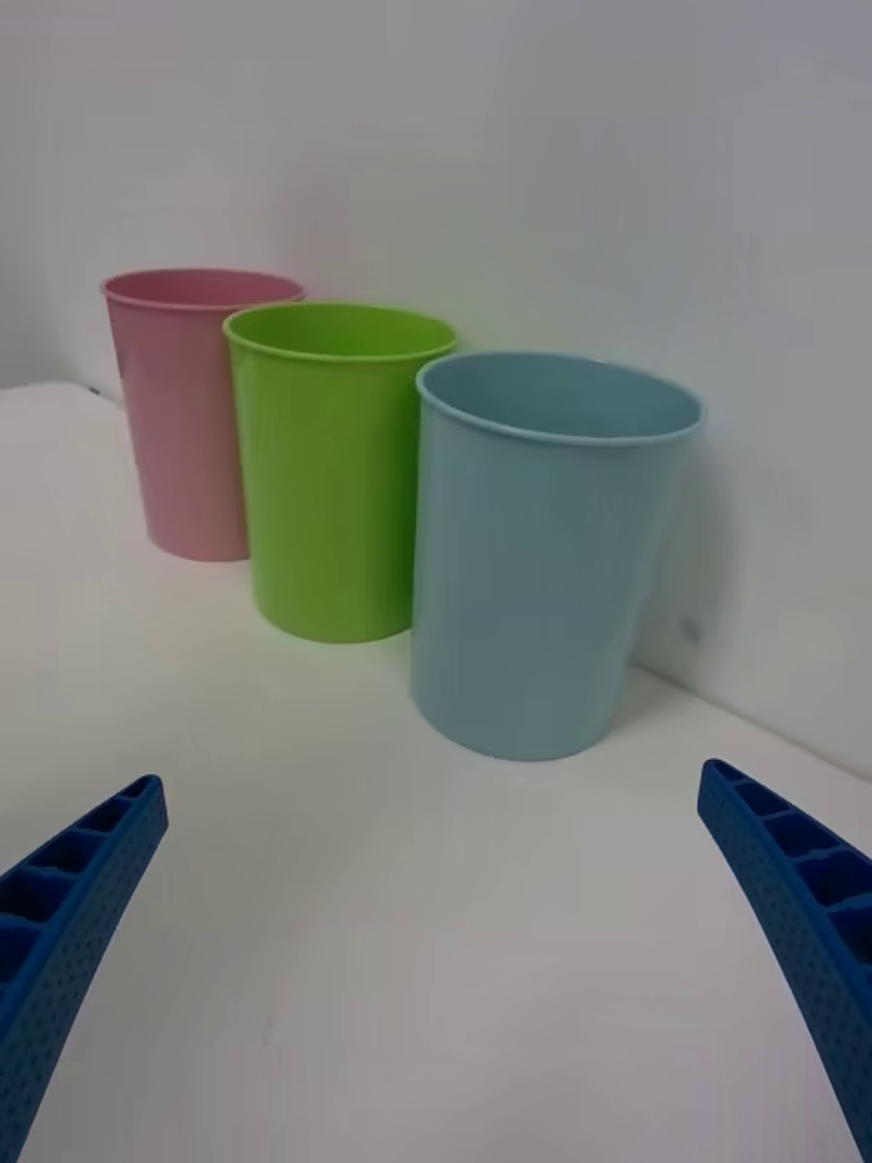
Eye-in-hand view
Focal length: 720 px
How far does the light blue bin at pixel <540, 518> extend at its longest?
Answer: 0.261m.
Would the light blue bin at pixel <540, 518> make it through a 0.22m-wide passage? (Y/N)
Answer: Y.
Estimate depth: the pink bin at pixel <173, 360>.
Answer: 0.541m.
Between the light blue bin at pixel <540, 518> and the lime green bin at pixel <327, 422>, how far is it?
Answer: 0.163m.
Given the lime green bin at pixel <327, 422> and the light blue bin at pixel <540, 518>, return the one closer to the camera.
Answer: The light blue bin.
